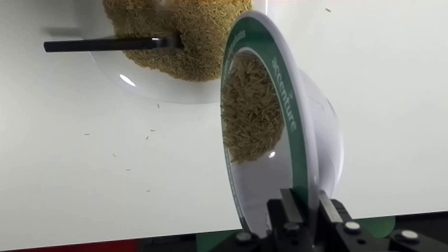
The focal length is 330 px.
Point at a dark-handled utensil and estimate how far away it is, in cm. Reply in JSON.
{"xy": [115, 44], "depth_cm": 37.7}
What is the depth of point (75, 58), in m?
0.43
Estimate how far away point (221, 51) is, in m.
0.40
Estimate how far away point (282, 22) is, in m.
0.40
